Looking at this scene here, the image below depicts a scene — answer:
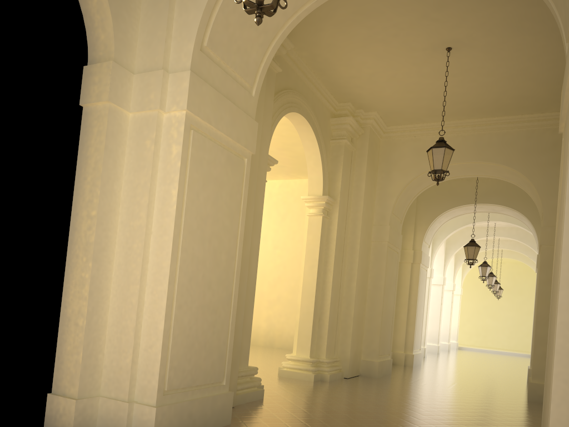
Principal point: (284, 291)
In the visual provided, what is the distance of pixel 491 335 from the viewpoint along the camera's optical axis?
36.0 meters

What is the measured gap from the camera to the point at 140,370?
5.22 metres

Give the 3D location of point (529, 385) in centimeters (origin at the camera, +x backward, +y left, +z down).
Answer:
(-1105, -557, 213)

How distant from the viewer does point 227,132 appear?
5867mm

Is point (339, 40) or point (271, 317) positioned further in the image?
point (271, 317)

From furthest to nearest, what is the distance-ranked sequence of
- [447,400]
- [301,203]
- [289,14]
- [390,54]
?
[301,203], [447,400], [390,54], [289,14]

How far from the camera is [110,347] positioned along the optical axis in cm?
530

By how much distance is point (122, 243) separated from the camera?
17.5 ft

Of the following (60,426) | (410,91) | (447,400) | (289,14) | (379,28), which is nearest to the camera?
(60,426)

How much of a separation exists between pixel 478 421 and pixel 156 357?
5677 millimetres

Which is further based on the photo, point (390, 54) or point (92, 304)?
point (390, 54)

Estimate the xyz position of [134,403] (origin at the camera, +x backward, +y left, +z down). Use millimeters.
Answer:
(-5159, 1588, 1189)

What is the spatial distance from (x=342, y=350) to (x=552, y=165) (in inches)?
256

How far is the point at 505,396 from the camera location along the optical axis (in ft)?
37.4

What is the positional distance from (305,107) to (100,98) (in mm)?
5913

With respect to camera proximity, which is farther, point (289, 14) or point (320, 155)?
point (320, 155)

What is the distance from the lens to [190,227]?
17.8 ft

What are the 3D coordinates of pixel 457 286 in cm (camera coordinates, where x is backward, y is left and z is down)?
(-3213, -1139, -30)

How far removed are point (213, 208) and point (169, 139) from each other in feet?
3.03

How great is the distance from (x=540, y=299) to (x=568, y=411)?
28.2 feet

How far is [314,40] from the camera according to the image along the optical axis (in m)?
9.07

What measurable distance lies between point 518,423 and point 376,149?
7699mm

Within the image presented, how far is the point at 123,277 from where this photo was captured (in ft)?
17.4
